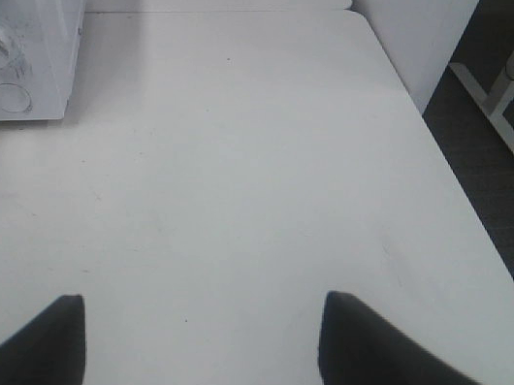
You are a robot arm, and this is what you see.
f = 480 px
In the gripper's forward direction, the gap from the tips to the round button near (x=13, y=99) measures 39.1 centimeters.
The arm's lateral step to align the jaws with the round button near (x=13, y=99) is 18.0 centimeters to the left.
